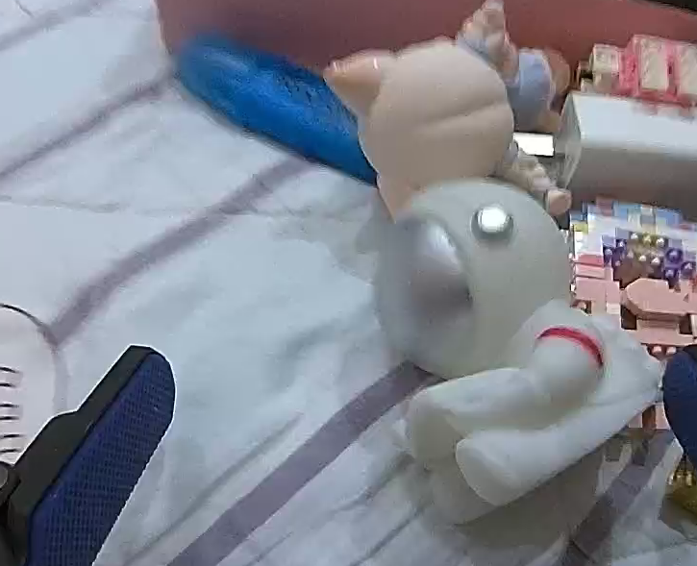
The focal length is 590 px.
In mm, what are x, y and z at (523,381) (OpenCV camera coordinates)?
(29, 17, 96)

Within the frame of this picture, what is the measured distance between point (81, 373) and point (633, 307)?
132mm

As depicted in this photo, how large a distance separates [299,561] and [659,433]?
88mm

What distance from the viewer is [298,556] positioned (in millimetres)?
116

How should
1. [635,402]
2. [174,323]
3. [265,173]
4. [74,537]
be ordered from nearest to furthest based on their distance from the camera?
[74,537], [635,402], [174,323], [265,173]

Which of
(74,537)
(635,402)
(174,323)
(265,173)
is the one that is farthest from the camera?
(265,173)

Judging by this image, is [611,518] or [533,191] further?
[533,191]

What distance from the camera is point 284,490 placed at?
0.124 metres

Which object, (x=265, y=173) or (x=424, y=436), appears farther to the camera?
(x=265, y=173)

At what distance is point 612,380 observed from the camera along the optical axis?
97mm

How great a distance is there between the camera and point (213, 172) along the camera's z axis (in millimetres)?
168

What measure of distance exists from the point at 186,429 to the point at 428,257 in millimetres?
67

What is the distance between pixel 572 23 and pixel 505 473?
141mm

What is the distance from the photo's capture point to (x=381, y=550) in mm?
117

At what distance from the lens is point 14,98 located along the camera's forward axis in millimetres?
180

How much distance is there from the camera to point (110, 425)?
0.299 ft

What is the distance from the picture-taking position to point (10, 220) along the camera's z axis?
154 mm

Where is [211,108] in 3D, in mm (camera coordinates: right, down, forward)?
(-45, -55, 182)

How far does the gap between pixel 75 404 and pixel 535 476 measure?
0.337 ft

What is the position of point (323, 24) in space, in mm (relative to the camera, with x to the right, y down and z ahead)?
(-9, -83, 178)

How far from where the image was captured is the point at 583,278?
0.133m

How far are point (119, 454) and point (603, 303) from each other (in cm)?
10.7

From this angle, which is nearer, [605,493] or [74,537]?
[74,537]
